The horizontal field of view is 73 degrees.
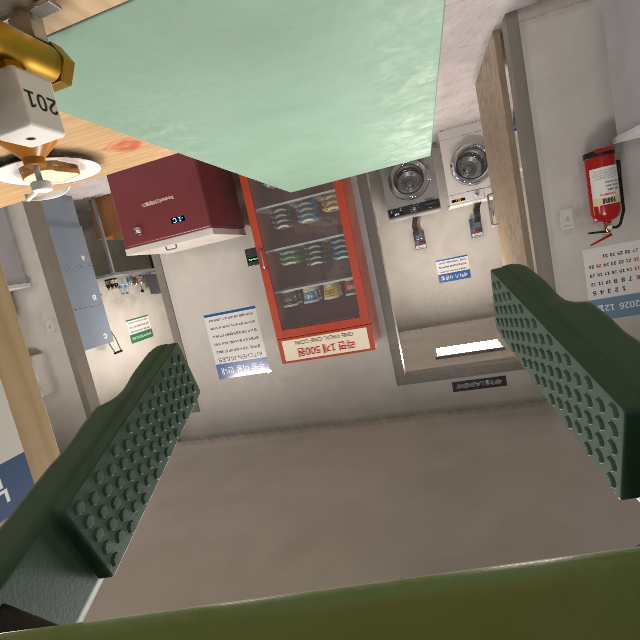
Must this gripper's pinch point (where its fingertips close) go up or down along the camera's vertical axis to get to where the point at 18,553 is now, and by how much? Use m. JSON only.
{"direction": "down", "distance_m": 0.037}

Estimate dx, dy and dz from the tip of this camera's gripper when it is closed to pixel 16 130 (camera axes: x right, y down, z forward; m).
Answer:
(-0.258, -0.164, 0.216)

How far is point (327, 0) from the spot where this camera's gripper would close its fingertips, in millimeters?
486

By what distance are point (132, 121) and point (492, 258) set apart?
5.43m

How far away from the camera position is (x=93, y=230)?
5.08m

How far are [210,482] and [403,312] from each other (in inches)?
151.75

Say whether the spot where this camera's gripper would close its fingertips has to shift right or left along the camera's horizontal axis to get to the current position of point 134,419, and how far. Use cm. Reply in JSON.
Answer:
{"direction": "left", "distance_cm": 5.4}

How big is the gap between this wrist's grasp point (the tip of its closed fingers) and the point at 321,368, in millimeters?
2961

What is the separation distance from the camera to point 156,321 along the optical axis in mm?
5932

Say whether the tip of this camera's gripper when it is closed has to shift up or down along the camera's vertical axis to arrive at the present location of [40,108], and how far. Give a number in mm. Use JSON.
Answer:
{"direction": "up", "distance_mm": 186}

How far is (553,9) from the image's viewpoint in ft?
7.84

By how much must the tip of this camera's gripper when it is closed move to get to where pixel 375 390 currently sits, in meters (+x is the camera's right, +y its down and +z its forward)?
(0.383, 0.487, 2.880)

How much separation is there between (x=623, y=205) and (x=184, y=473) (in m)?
3.08

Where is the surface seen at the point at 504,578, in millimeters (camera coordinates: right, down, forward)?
(18, 25, 42)

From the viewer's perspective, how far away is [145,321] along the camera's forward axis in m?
5.71

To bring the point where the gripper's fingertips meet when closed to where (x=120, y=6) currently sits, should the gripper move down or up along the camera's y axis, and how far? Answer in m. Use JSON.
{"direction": "up", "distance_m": 0.306}

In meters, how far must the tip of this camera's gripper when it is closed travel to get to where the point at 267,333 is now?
3.01

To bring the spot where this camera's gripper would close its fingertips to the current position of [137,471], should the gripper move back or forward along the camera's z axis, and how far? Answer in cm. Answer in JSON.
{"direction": "back", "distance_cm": 3.4}

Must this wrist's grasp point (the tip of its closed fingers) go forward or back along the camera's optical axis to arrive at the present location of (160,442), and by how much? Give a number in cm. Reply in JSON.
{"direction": "back", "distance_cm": 2.2}

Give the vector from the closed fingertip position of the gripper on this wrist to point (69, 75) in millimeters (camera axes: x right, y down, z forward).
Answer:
(-247, -242, 274)
